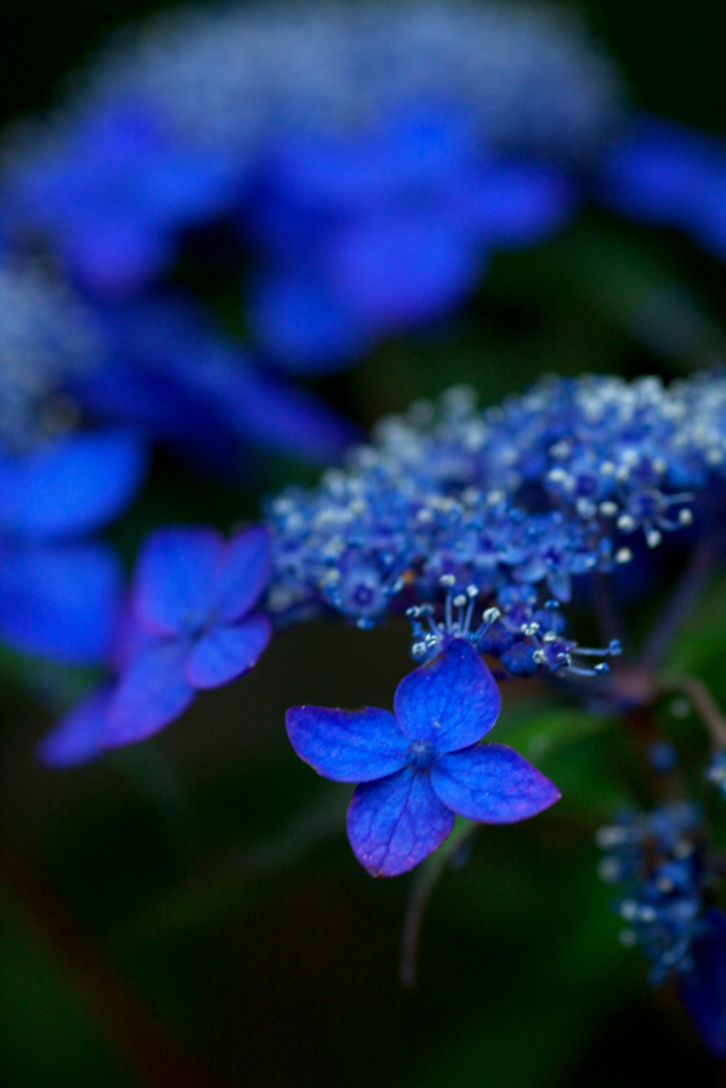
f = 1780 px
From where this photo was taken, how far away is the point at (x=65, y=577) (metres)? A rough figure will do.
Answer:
0.25
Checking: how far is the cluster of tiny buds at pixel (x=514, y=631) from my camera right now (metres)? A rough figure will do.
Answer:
0.19
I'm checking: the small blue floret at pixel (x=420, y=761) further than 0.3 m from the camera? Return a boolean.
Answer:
False
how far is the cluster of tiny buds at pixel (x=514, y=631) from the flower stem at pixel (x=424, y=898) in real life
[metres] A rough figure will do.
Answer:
0.03
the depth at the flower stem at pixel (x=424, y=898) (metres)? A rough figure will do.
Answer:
0.19
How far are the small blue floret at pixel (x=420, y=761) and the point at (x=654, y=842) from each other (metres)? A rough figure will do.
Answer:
0.04
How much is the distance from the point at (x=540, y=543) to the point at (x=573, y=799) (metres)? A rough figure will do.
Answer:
0.04
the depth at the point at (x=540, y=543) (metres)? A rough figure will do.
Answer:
0.20
